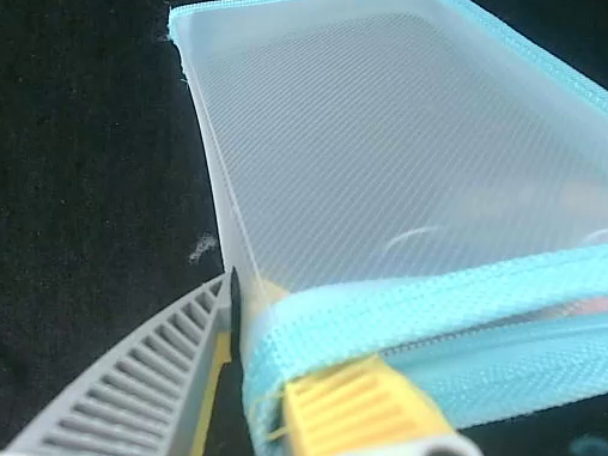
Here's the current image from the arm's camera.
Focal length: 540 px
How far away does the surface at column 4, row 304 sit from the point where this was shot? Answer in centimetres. 26.9 cm.
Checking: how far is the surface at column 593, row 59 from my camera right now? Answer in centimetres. 27.7 cm.
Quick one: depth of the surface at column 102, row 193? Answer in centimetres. 26.3 cm.
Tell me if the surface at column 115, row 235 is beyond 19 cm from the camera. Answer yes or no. Yes.
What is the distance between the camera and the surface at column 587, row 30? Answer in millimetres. 274 mm.
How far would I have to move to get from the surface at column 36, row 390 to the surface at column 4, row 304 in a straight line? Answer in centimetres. 4.7 cm.
